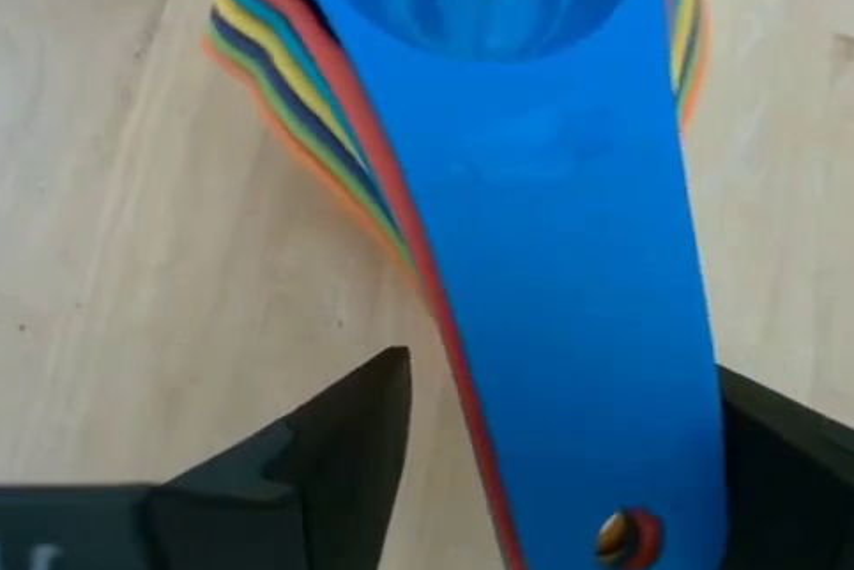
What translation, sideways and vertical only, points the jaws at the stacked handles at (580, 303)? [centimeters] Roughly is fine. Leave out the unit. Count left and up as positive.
0, 3

